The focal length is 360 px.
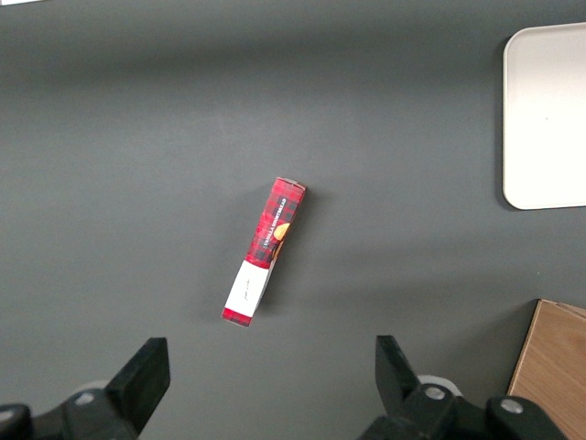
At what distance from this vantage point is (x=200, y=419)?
1.994 ft

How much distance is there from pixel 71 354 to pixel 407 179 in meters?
0.623

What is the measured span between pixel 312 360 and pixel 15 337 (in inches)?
19.68

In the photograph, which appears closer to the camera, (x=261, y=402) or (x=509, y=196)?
(x=509, y=196)

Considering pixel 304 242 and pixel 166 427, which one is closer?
pixel 304 242

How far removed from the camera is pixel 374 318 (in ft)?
1.887

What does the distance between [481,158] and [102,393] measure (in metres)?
0.574

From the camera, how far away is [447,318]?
57.1 cm

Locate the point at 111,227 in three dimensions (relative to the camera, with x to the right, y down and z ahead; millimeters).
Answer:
(-295, 5, 566)

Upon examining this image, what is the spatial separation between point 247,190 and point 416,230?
10.65 inches

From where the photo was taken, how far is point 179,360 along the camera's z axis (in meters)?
0.599

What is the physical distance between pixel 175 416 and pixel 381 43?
0.690m

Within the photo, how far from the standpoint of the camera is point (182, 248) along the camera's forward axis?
56.8cm

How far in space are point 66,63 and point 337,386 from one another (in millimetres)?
666

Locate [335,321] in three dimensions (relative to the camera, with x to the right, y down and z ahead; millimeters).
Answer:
(65, 157, 577)

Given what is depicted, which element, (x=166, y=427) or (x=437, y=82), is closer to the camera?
(x=437, y=82)

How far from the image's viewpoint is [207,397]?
0.600 m

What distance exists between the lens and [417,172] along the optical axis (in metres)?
0.543

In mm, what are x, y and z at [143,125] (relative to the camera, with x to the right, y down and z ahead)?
(-235, -154, 546)

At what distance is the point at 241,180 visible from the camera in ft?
1.813

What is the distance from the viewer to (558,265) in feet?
1.833
